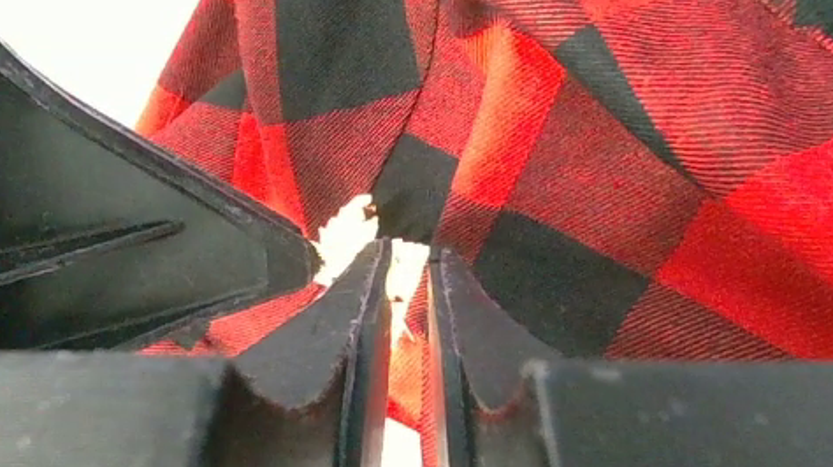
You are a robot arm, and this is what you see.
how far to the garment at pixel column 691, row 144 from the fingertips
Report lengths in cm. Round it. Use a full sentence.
The distance separating the garment from the fingertips is 7 cm.
